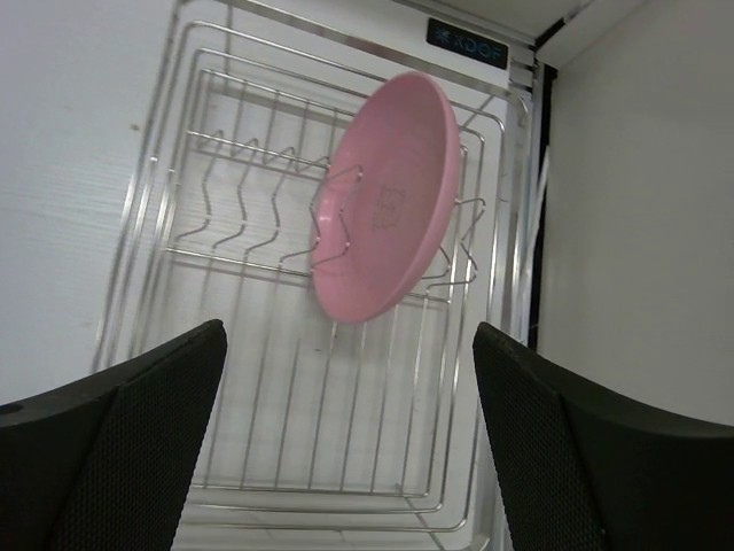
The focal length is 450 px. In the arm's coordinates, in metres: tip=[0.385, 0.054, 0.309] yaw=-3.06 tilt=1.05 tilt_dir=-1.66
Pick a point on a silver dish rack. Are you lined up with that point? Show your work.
Silver dish rack: pixel (287, 459)
Where the gripper would land if lowered straight down: (271, 340)
Error right in the image ~ 0.019 m
Error up in the image ~ -0.111 m
Image right, in the arm's axes = (cos(yaw), sin(yaw)) = (cos(-3.06), sin(-3.06)) = (-0.997, -0.082)
Image up, in the arm's axes = (-sin(yaw), cos(yaw)) = (0.082, -0.997)
Move = error right * image right + error up * image up = 0.019 * (-0.997, -0.082) + (-0.111) * (0.082, -0.997) = (-0.028, 0.109) m
Target = tip + move = (0.385, 0.054) + (-0.028, 0.109) = (0.357, 0.163) m
Distance to move = sqrt((-0.028)**2 + 0.109**2) = 0.113 m
Lined up (within 0.02 m)? 0.113 >= 0.02, so no
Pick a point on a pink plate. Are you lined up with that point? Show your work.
Pink plate: pixel (383, 215)
Where the gripper would land if lowered straight down: (271, 340)
Error right in the image ~ 0.076 m
Error up in the image ~ 0.100 m
Image right, in the arm's axes = (cos(yaw), sin(yaw)) = (cos(-3.06), sin(-3.06)) = (-0.997, -0.082)
Image up, in the arm's axes = (-sin(yaw), cos(yaw)) = (0.082, -0.997)
Move = error right * image right + error up * image up = 0.076 * (-0.997, -0.082) + 0.100 * (0.082, -0.997) = (-0.068, -0.106) m
Target = tip + move = (0.385, 0.054) + (-0.068, -0.106) = (0.317, -0.052) m
Distance to move = sqrt((-0.068)**2 + (-0.106)**2) = 0.126 m
Lined up (within 0.02 m)? 0.126 >= 0.02, so no
